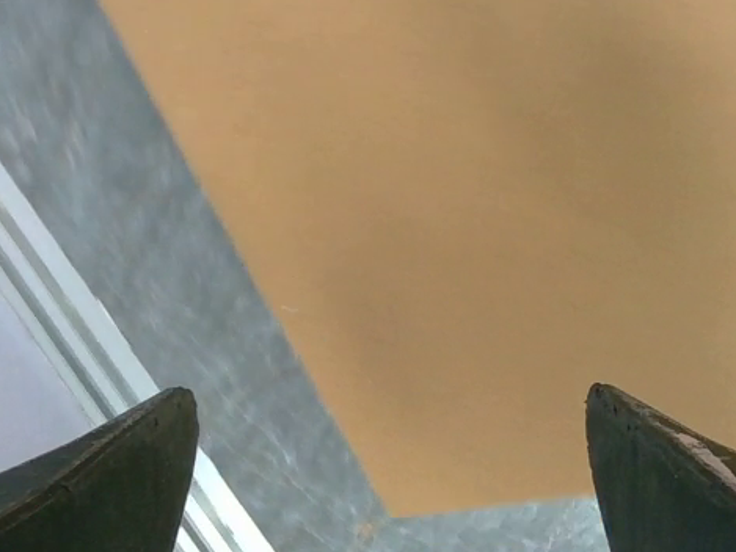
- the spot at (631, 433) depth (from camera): 117 mm
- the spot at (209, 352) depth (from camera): 381 mm
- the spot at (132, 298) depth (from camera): 391 mm
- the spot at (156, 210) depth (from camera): 386 mm
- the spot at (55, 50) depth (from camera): 398 mm
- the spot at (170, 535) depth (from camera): 129 mm
